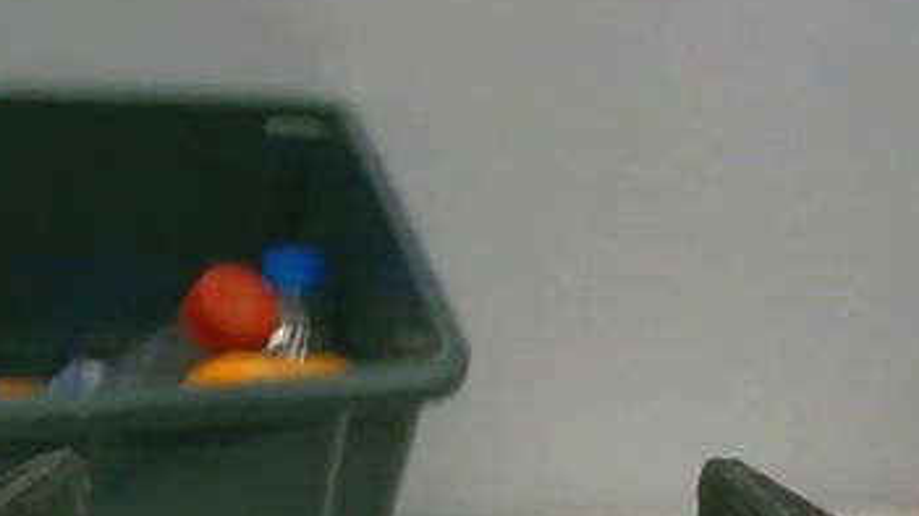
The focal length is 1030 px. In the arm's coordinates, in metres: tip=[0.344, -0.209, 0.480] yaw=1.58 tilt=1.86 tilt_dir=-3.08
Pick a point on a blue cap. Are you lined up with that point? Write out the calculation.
Blue cap: at (291, 265)
Spot straight below the gripper: below the picture
Gap right in the picture ≈ -0.045 m
Gap up in the picture ≈ 0.342 m
Picture right, in the arm's axes = (cos(yaw), sin(yaw)) = (cos(1.58), sin(1.58)) = (-0.009, 1.000)
Picture up, in the arm's axes = (-sin(yaw), cos(yaw)) = (-1.000, -0.009)
Move = gap right · picture right + gap up · picture up = -0.045 · (-0.009, 1.000) + 0.342 · (-1.000, -0.009) = (-0.342, -0.048) m
Target = tip + move = (0.344, -0.209) + (-0.342, -0.048) = (0.002, -0.257) m
Length of the move = √((-0.342)² + (-0.048)²) = 0.345 m
Lined up (within 0.02 m)? 0.345 ≥ 0.02, so no
